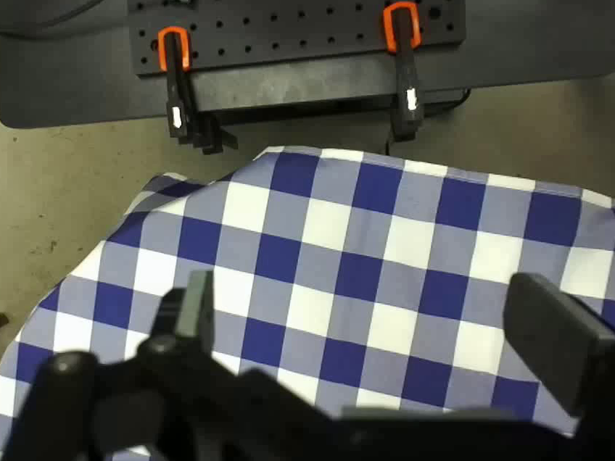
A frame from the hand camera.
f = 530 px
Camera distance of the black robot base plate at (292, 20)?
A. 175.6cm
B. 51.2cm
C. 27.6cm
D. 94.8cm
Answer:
B
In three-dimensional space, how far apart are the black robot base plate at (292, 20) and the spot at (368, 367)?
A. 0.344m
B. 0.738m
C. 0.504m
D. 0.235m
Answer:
A
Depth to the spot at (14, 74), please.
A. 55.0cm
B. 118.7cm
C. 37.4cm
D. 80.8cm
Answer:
A
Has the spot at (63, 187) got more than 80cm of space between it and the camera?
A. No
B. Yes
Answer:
B
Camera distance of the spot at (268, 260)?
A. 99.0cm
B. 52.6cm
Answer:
B
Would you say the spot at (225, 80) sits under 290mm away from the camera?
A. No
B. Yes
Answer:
A
